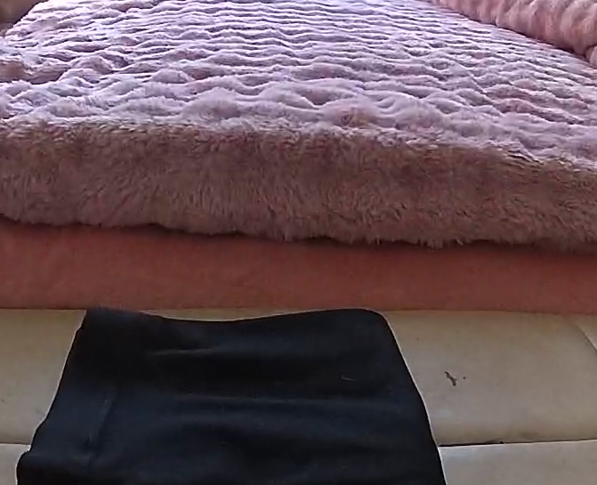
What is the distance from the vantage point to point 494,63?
124.2cm

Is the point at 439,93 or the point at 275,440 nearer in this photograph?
the point at 275,440

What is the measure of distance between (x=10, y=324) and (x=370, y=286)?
31.4 centimetres

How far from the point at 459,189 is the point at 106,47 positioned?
77.9 cm

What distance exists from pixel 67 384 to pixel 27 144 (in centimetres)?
27.2

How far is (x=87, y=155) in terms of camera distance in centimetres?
57.7

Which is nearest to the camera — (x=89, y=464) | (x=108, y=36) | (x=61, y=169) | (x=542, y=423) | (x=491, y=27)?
(x=89, y=464)

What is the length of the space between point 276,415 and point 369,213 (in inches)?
10.24

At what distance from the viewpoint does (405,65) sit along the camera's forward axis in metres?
1.06

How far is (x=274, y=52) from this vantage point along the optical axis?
3.511ft

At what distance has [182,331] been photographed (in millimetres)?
447

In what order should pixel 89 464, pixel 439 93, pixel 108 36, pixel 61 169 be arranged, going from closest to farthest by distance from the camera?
1. pixel 89 464
2. pixel 61 169
3. pixel 439 93
4. pixel 108 36

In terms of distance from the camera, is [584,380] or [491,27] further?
[491,27]

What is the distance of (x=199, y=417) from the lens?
38.0 cm

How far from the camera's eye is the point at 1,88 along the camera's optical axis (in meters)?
0.79

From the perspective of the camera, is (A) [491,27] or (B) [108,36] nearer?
(B) [108,36]

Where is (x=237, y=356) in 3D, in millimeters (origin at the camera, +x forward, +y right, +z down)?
(433, -40, 75)

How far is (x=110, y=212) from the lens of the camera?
58.2 cm

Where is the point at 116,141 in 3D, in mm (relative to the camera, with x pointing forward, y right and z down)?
(582, -161, -94)

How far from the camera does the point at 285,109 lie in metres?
0.65

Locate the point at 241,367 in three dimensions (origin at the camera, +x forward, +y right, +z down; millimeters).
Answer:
(427, -37, 81)

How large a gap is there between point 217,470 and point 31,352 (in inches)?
8.51

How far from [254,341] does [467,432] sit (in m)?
0.16
